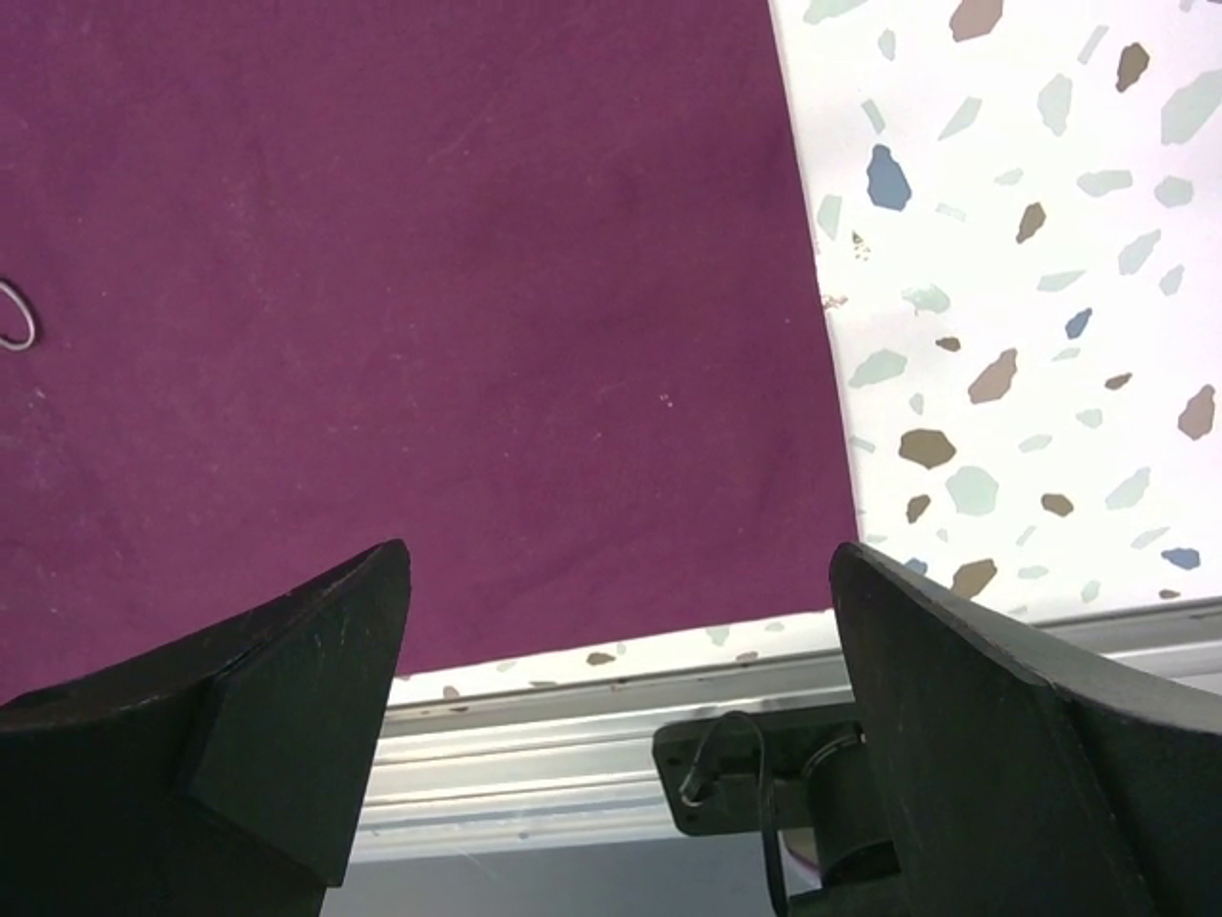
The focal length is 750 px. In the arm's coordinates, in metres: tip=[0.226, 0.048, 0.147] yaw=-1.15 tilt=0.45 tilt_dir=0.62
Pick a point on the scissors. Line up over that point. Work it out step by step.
Scissors: pixel (10, 291)
Where the gripper would land: (660, 358)
Error right in the image ≈ -0.247 m
Error up in the image ≈ 0.023 m
Image right, in the arm's axes = (cos(yaw), sin(yaw)) = (cos(-1.15), sin(-1.15)) = (0.408, -0.913)
Image up, in the arm's axes = (-sin(yaw), cos(yaw)) = (0.913, 0.408)
Move = error right · image right + error up · image up = -0.247 · (0.408, -0.913) + 0.023 · (0.913, 0.408) = (-0.080, 0.235) m
Goal = tip + move = (0.226, 0.048) + (-0.080, 0.235) = (0.146, 0.283) m
Distance to move = √((-0.080)² + 0.235²) = 0.248 m
Already lined up (within 0.02 m)? 0.248 ≥ 0.02, so no
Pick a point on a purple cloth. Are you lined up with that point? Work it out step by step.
Purple cloth: pixel (447, 277)
Where the gripper would land: (660, 358)
Error right in the image ≈ -0.077 m
Error up in the image ≈ 0.029 m
Image right, in the arm's axes = (cos(yaw), sin(yaw)) = (cos(-1.15), sin(-1.15)) = (0.408, -0.913)
Image up, in the arm's axes = (-sin(yaw), cos(yaw)) = (0.913, 0.408)
Move = error right · image right + error up · image up = -0.077 · (0.408, -0.913) + 0.029 · (0.913, 0.408) = (-0.005, 0.082) m
Goal = tip + move = (0.226, 0.048) + (-0.005, 0.082) = (0.221, 0.130) m
Distance to move = √((-0.005)² + 0.082²) = 0.082 m
Lined up (within 0.02 m)? 0.082 ≥ 0.02, so no
